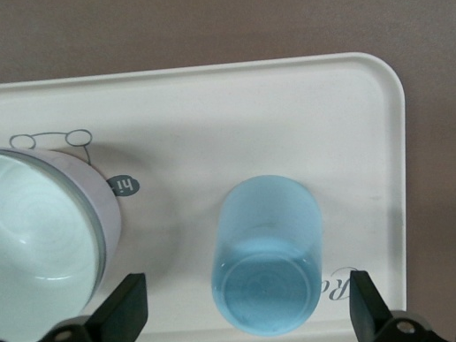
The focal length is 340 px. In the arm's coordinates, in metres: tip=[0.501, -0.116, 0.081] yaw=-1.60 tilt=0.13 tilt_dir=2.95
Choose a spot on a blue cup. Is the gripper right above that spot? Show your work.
Blue cup: at (269, 255)
Going straight down, the gripper lands at: (249, 278)
Offset right in the picture ≈ 0.010 m
Offset up in the picture ≈ 0.011 m
Picture right, in the arm's axes = (cos(yaw), sin(yaw)) = (cos(-1.60), sin(-1.60)) = (-0.029, -1.000)
Picture up, in the arm's axes = (-sin(yaw), cos(yaw)) = (1.000, -0.029)
Move = offset right × picture right + offset up × picture up = 0.010 × (-0.029, -1.000) + 0.011 × (1.000, -0.029) = (0.011, -0.010) m
New position = tip + move = (0.501, -0.116) + (0.011, -0.010) = (0.512, -0.126) m
Length of the move = √(0.011² + (-0.010)²) = 0.015 m
Lined up (within 0.02 m)? 0.015 < 0.02, so yes
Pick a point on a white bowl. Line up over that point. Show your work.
White bowl: at (34, 238)
Going straight down, the gripper lands at: (249, 278)
Offset right in the picture ≈ -0.157 m
Offset up in the picture ≈ -0.013 m (measured parallel to the ground, though from here the point appears above the landing spot)
Picture right, in the arm's axes = (cos(yaw), sin(yaw)) = (cos(-1.60), sin(-1.60)) = (-0.029, -1.000)
Picture up, in the arm's axes = (-sin(yaw), cos(yaw)) = (1.000, -0.029)
Move = offset right × picture right + offset up × picture up = -0.157 × (-0.029, -1.000) + (-0.013) × (1.000, -0.029) = (-0.008, 0.157) m
New position = tip + move = (0.501, -0.116) + (-0.008, 0.157) = (0.493, 0.041) m
Length of the move = √((-0.008)² + 0.157²) = 0.157 m
Lined up before moving (within 0.02 m)? 0.157 ≥ 0.02, so no
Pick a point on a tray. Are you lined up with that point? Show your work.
Tray: at (250, 100)
Going straight down, the gripper lands at: (249, 278)
Offset right in the picture ≈ -0.004 m
Offset up in the picture ≈ 0.078 m
Picture right, in the arm's axes = (cos(yaw), sin(yaw)) = (cos(-1.60), sin(-1.60)) = (-0.029, -1.000)
Picture up, in the arm's axes = (-sin(yaw), cos(yaw)) = (1.000, -0.029)
Move = offset right × picture right + offset up × picture up = -0.004 × (-0.029, -1.000) + 0.078 × (1.000, -0.029) = (0.078, 0.002) m
New position = tip + move = (0.501, -0.116) + (0.078, 0.002) = (0.579, -0.114) m
Length of the move = √(0.078² + 0.002²) = 0.078 m
Lined up (within 0.02 m)? 0.078 ≥ 0.02, so no
